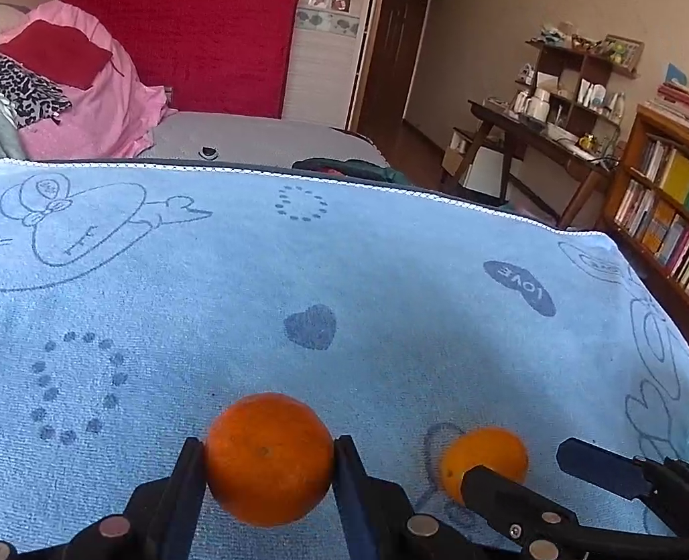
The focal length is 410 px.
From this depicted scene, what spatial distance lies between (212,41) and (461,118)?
232.8 cm

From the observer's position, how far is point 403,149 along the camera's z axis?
3815 mm

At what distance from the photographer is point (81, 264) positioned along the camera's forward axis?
0.717 ft

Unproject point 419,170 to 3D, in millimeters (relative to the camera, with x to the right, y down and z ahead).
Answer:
(633, -908, 3305)

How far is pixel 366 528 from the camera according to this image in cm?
7.3

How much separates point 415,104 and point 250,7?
9.609 feet

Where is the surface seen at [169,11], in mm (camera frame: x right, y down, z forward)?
(-1063, -1919, 2225)

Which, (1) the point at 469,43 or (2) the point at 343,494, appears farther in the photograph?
(1) the point at 469,43

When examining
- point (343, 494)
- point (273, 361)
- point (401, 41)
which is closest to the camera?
point (343, 494)

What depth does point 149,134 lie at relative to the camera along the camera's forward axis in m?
1.52

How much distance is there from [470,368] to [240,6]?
9.632ft

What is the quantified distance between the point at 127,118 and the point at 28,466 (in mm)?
1580

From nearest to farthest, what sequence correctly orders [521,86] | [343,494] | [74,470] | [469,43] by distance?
[343,494], [74,470], [521,86], [469,43]

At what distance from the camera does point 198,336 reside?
0.20m

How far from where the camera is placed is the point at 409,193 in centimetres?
45.8

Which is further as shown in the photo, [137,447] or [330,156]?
[330,156]

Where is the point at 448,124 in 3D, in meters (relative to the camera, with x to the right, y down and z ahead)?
(1.090, -1.575, 3.895)

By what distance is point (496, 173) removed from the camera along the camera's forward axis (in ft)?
9.06

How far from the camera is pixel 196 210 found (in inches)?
11.98

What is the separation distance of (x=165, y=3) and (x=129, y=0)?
0.28 m

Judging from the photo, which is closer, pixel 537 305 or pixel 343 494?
pixel 343 494

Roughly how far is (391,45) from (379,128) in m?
1.44

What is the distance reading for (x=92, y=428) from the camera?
0.466ft
